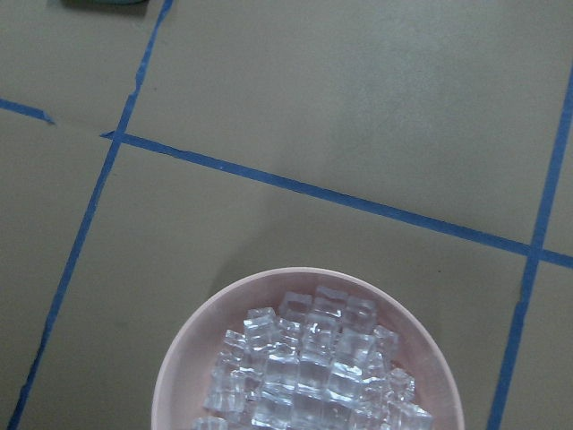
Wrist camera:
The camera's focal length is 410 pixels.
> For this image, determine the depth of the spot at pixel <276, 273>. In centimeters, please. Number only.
28.3
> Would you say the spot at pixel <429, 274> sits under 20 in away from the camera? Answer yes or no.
yes
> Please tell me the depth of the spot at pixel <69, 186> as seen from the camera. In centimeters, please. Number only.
41.7
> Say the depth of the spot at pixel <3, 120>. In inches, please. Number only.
17.2
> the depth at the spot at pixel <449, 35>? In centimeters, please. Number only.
39.4
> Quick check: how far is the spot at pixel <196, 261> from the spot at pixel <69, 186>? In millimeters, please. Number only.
155
